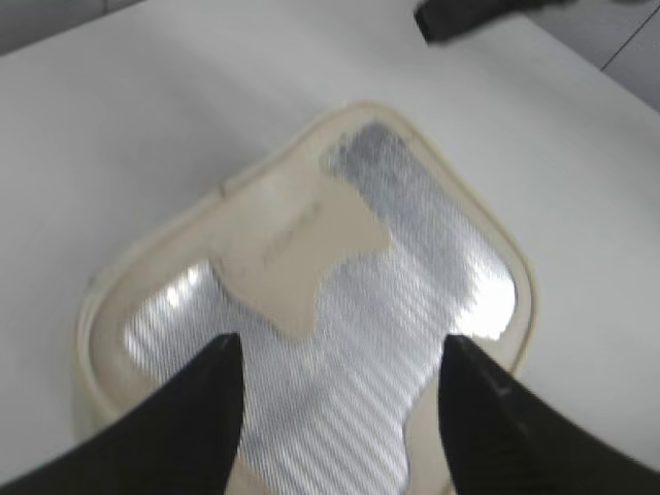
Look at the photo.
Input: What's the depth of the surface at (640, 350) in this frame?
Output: Around 43.1 cm.
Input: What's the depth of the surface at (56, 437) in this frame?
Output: Around 27.2 cm.
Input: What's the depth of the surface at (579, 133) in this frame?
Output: Around 57.6 cm.
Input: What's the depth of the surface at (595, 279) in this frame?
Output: Around 45.9 cm.
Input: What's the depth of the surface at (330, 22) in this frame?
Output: Around 54.7 cm.
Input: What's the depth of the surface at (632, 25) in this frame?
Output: Around 64.2 cm.
